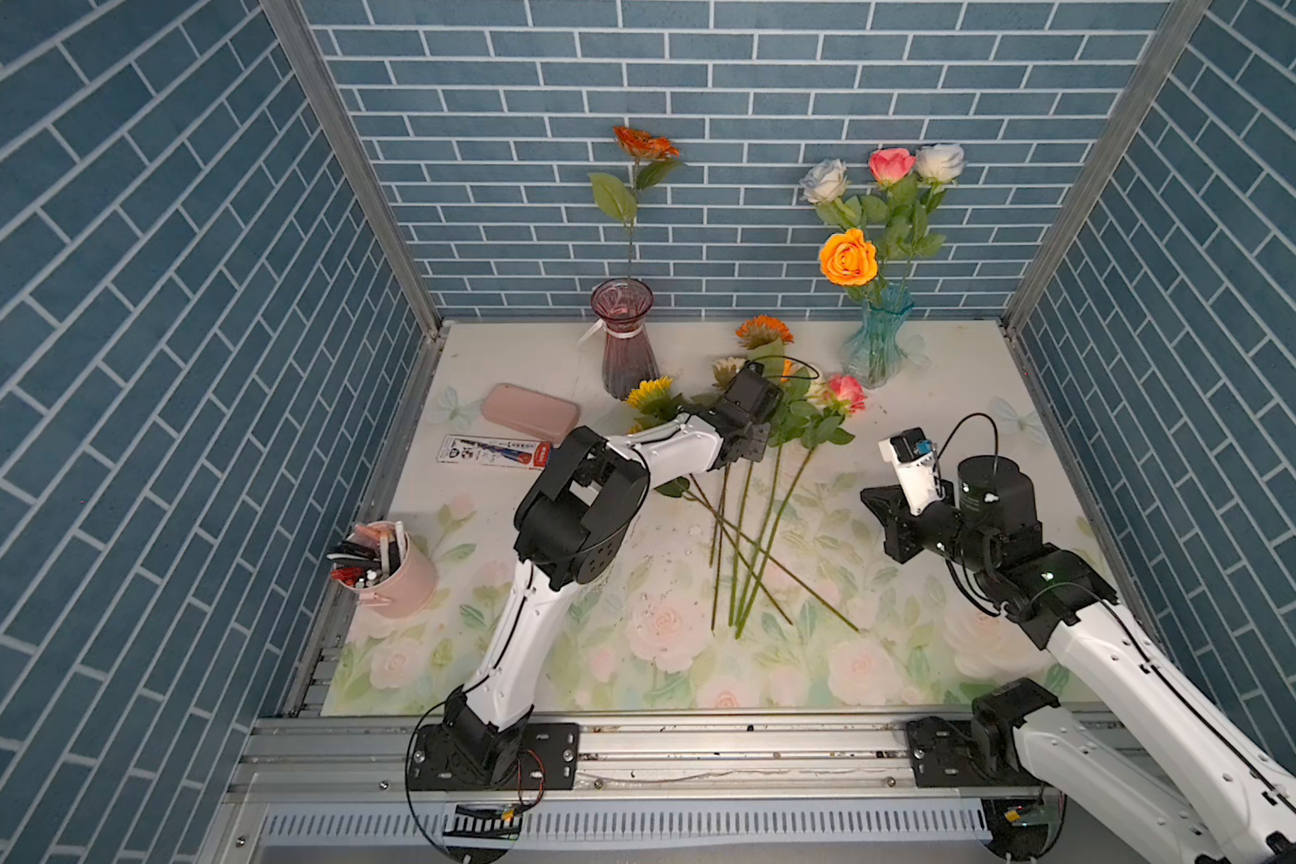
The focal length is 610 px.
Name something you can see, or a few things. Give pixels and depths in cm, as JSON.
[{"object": "orange yellow rose", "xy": [846, 258], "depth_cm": 82.7}, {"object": "pink rose tall", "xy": [899, 214], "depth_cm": 97.0}, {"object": "pink rose small", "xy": [845, 395], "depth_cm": 106.6}, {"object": "purple glass vase", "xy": [624, 303], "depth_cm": 101.1}, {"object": "pink pen cup", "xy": [395, 572], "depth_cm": 78.9}, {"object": "blue glass vase", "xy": [874, 353], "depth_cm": 108.3}]
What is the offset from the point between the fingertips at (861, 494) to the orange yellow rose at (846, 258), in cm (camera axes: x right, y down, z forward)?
-1.2, -31.3, 3.1
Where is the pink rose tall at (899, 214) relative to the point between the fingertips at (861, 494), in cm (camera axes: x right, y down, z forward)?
10.5, -40.9, 17.4
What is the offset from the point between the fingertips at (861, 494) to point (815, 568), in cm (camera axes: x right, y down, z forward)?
-3.8, 13.4, 11.9
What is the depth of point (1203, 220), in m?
0.806
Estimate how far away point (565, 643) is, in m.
0.844
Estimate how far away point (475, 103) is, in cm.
92.8
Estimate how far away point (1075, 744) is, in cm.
59.5
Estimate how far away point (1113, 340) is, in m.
0.987
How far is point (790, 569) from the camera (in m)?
0.909
